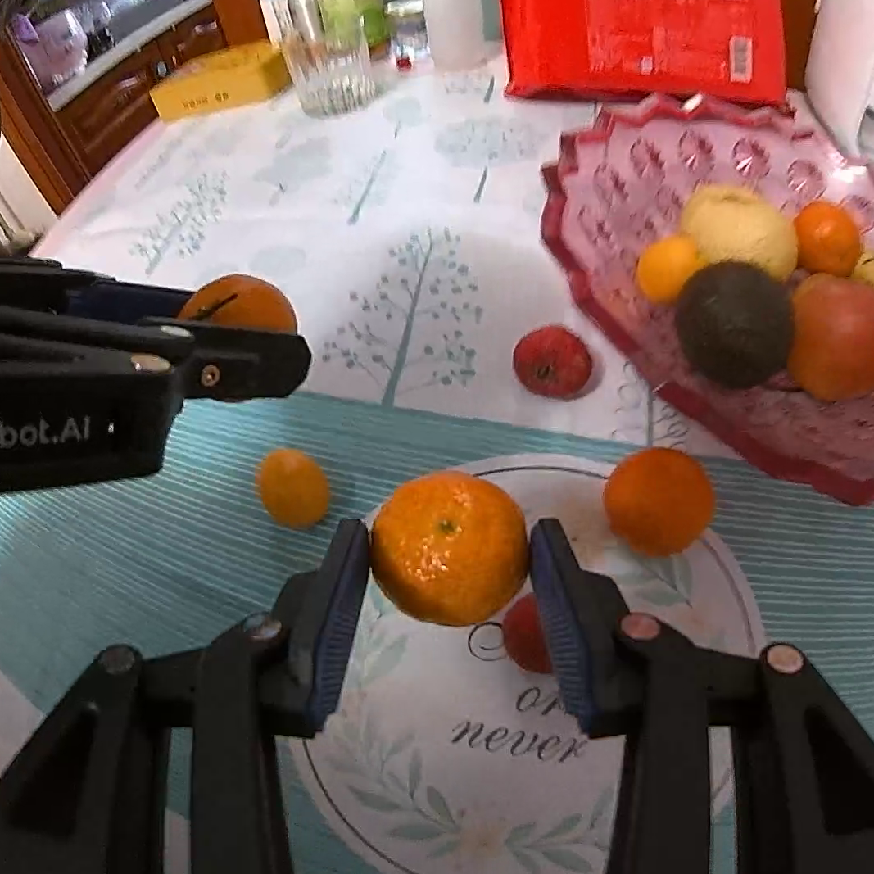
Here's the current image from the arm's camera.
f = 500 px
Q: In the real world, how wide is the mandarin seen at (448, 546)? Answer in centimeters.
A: I'd say 4 cm.
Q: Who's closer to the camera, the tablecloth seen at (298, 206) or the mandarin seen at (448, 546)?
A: The mandarin, by the look of it.
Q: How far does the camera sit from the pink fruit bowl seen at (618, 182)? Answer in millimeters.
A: Approximately 253 mm.
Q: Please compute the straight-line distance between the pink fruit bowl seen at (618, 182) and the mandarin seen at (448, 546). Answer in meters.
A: Looks like 0.24 m.
